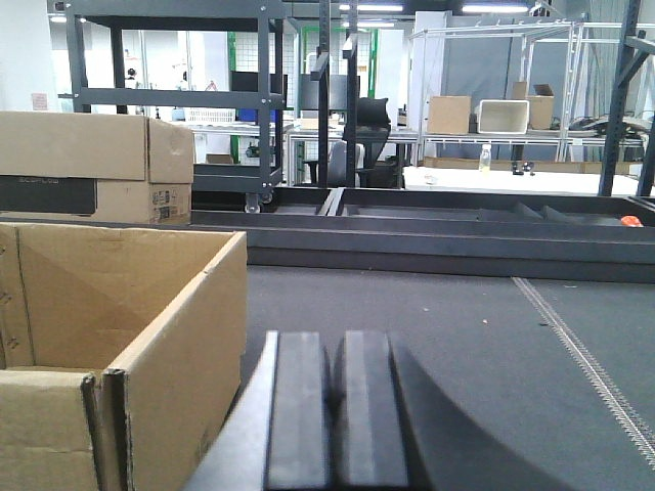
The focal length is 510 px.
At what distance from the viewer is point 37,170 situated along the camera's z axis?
1045 millimetres

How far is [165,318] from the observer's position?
35.3 cm

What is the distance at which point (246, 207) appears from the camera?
1736 mm

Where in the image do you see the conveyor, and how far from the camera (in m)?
[481,338], 0.751 m

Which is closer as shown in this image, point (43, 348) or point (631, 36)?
point (43, 348)

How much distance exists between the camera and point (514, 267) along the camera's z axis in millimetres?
986

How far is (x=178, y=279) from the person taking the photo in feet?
2.023

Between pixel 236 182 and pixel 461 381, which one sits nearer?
pixel 461 381

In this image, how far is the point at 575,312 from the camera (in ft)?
2.742

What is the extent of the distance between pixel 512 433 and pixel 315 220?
76.4 cm

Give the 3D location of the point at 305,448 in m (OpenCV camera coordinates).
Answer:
(-0.003, 0.032, 0.074)

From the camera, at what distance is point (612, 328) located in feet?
2.563

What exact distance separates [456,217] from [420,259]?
763 mm

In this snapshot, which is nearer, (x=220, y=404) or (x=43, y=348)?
(x=220, y=404)

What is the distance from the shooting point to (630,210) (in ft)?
5.938

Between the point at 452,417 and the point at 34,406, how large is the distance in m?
0.284

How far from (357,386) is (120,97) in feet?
5.785

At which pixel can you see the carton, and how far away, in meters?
[123, 327], 0.640 meters

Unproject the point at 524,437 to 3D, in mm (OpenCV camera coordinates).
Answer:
(210, 219, 536)
